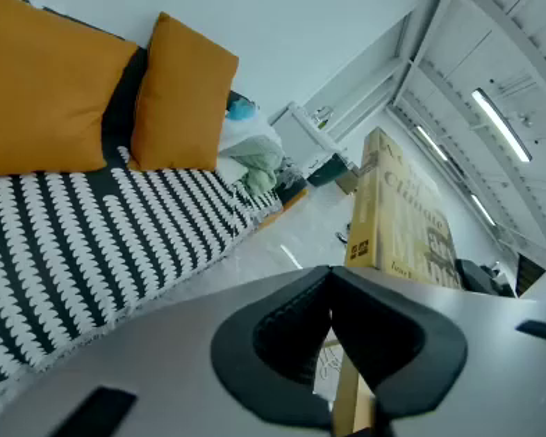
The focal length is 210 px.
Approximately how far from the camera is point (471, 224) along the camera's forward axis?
3.77 m

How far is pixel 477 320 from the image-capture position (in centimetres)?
5.0

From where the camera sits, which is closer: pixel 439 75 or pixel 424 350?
pixel 424 350

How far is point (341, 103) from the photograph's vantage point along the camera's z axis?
248.4 centimetres

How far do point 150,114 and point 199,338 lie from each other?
26.07 inches

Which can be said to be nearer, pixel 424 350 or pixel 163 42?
pixel 424 350

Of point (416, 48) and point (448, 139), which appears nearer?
point (416, 48)

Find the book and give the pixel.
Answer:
[406,216]

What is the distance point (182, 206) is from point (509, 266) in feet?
22.75

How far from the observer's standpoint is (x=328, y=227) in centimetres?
251.8

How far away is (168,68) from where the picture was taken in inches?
19.65

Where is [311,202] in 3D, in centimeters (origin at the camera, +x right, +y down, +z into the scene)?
(48.0, -19.2, 261.6)

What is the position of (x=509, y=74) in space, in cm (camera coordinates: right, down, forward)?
(234.3, -133.7, 92.7)

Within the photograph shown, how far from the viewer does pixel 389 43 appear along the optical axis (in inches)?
66.19

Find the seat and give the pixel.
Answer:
(32, 258)

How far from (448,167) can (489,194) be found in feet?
3.74

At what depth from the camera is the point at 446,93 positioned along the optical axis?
2.00 m

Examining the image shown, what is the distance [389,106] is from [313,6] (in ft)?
14.10

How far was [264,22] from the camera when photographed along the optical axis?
2.073 feet
